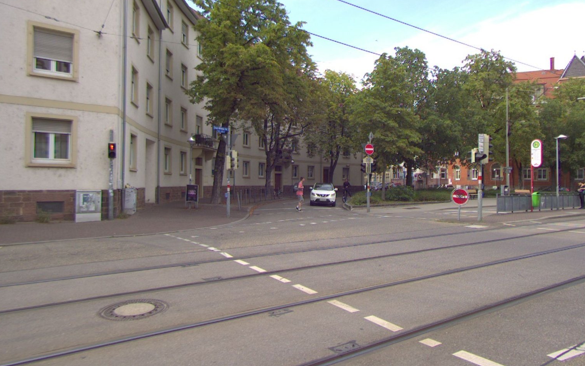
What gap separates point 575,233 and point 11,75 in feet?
60.8

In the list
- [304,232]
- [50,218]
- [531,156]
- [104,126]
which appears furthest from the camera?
[531,156]

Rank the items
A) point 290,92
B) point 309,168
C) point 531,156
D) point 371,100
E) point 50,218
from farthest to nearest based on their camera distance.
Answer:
1. point 309,168
2. point 371,100
3. point 290,92
4. point 531,156
5. point 50,218

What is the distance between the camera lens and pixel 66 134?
1393 cm

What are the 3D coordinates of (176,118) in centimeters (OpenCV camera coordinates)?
(-809, -434, 2679)

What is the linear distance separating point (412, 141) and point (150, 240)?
28.5 m

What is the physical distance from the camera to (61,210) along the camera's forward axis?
45.1ft

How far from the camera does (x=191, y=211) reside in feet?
59.9

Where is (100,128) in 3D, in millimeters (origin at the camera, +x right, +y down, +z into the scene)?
(-7180, -1956, 14404)

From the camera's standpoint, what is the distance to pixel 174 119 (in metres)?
26.3

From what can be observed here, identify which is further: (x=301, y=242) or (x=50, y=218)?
(x=50, y=218)

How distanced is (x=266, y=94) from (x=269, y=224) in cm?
855

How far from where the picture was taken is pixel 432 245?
353 inches

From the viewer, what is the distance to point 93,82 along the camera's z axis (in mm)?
14187

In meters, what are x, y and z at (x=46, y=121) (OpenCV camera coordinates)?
(-8.67, -2.08, 13.60)

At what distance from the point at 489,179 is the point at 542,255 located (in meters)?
57.6

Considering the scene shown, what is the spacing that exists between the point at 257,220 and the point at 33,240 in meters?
7.77

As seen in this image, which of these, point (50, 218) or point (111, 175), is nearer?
point (50, 218)

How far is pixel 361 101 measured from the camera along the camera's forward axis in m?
30.0

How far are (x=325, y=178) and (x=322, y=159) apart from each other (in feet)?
9.79

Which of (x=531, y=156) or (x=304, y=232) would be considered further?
(x=531, y=156)

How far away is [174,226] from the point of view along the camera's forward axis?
13.9 meters

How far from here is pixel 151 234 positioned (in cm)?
1169
